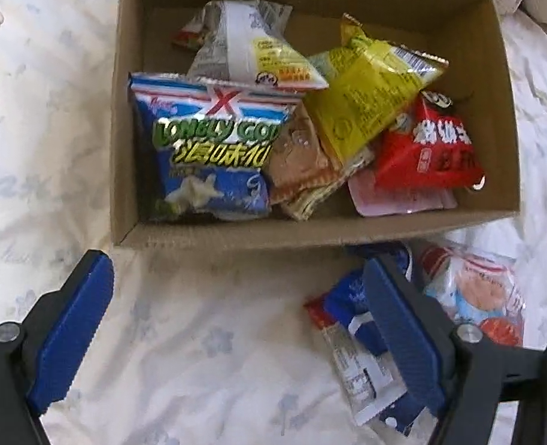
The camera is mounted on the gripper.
sensor-to-spot at (181,354) distance (mm)	232
camera range to the spot at (218,106) (mm)	216
camera depth of the spot at (240,112) (mm)	219
the spot at (8,292) distance from the spot at (240,112) (mm)	211
depth of the spot at (450,282) (mm)	237
real distance the spot at (435,145) to the spot at (450,282) (mm)	100
